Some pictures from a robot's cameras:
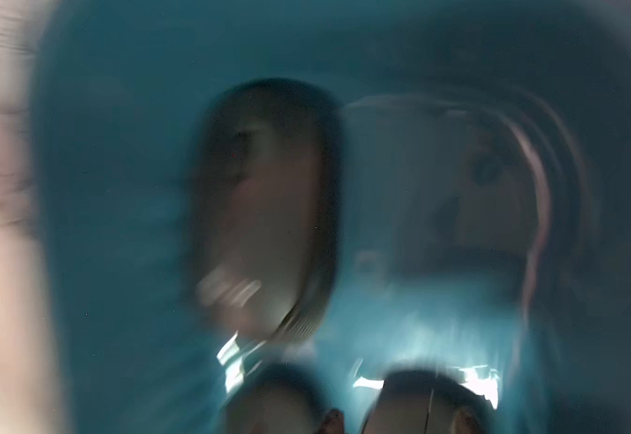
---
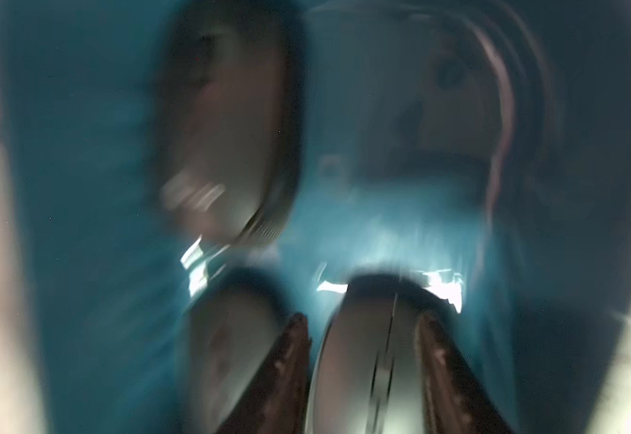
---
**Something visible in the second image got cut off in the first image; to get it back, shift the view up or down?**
down

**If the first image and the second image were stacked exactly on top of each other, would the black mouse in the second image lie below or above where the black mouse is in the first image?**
above

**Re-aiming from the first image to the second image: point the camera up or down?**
down

